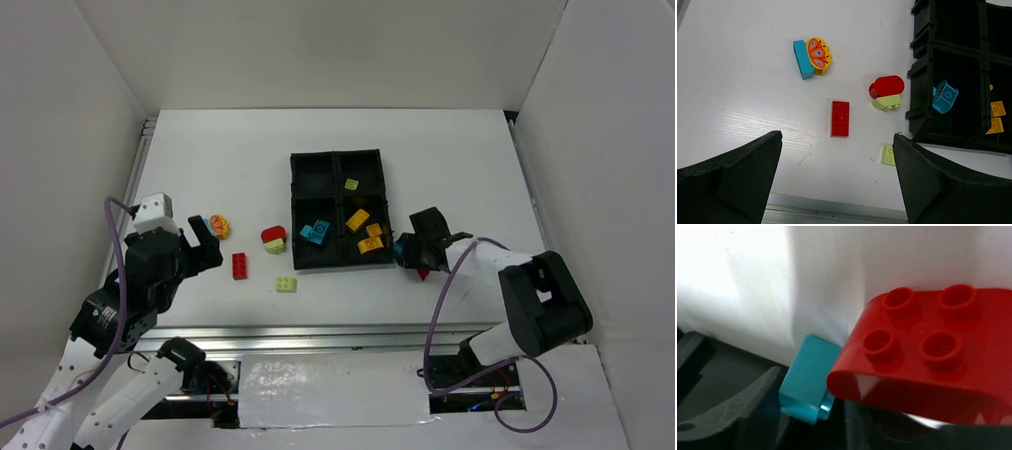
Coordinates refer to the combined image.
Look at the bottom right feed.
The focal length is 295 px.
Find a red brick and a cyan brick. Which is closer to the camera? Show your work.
Red brick: pixel (937, 360), depth ≈ 6.4 cm
Cyan brick: pixel (806, 382), depth ≈ 12.9 cm
Comparison: 6.4 < 12.9
Closer to the camera: red brick
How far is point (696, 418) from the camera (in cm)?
8.3
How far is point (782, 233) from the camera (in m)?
0.097
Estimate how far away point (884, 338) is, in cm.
7.9
